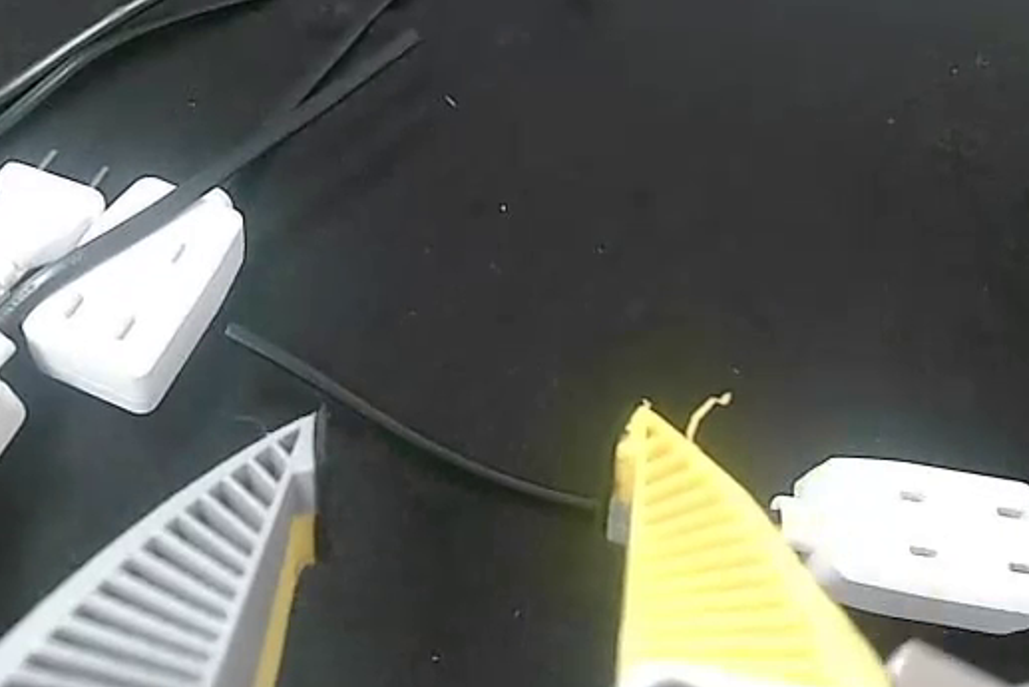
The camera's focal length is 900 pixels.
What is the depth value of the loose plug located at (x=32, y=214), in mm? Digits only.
201
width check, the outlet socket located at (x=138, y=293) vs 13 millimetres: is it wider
yep
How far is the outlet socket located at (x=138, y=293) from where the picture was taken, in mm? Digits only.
194
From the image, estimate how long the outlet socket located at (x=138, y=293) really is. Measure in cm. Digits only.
4.9
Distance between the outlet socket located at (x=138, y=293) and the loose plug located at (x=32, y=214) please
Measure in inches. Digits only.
1.2
